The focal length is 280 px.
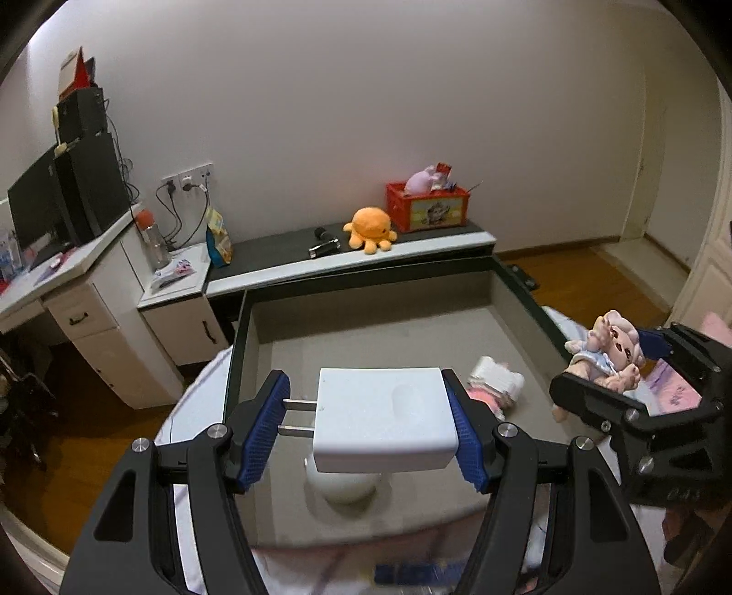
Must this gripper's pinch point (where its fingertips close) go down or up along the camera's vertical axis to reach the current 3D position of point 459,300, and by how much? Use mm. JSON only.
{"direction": "up", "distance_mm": 35}

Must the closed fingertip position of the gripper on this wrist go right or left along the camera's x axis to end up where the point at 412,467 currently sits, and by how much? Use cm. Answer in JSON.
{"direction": "right", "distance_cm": 1.9}

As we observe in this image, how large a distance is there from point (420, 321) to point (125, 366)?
42.50 inches

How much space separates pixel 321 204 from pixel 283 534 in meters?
1.222

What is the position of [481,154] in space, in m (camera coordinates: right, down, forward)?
(0.634, -0.760, 1.230)

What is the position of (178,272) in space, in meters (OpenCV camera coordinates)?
(-0.690, -0.110, 0.915)

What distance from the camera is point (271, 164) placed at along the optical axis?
1033 mm

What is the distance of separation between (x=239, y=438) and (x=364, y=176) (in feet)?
4.122

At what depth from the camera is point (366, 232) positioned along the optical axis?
1.025m

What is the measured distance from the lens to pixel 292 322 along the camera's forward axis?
293 millimetres

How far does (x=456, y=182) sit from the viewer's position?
1300 mm

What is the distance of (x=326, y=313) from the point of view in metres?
0.297

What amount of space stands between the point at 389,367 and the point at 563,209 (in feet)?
6.936

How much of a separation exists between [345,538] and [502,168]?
167.9cm

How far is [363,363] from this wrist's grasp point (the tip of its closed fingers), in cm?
13.5

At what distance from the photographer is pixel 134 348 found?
2.466ft

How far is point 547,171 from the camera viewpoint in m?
1.376

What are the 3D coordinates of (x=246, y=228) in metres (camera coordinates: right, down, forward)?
(-0.508, -0.324, 1.168)

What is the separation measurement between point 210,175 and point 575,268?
7.551 feet

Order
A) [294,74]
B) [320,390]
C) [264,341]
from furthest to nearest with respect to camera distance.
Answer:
[294,74] > [264,341] > [320,390]

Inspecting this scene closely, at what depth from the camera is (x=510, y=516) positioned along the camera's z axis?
41 millimetres

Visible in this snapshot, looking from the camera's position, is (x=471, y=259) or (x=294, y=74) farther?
(x=294, y=74)

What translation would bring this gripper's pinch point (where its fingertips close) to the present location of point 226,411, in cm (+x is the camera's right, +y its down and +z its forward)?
(-9.1, 4.1, 3.7)

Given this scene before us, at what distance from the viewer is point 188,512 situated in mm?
144

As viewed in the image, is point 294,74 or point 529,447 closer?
point 529,447

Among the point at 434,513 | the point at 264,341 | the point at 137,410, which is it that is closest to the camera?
the point at 434,513

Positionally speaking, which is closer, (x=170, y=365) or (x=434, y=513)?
(x=434, y=513)
